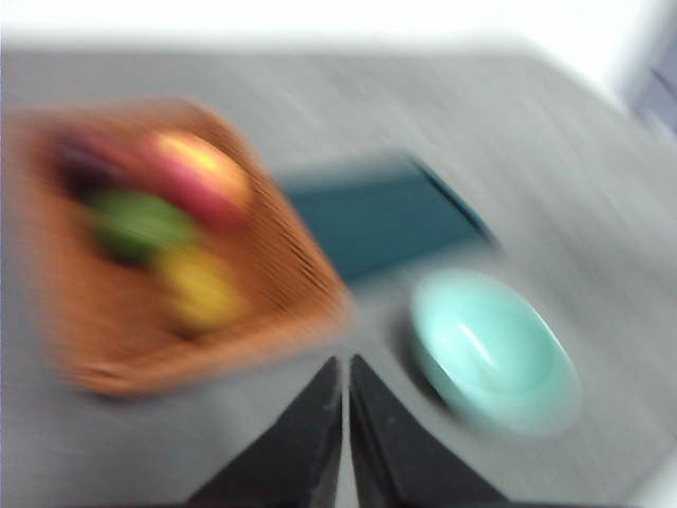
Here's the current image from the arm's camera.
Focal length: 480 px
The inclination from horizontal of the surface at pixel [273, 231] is 68 degrees.
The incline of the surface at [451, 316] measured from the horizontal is 60 degrees.
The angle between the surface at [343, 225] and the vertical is 88 degrees.
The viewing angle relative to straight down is 47 degrees.
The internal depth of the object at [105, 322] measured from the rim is 6 centimetres.
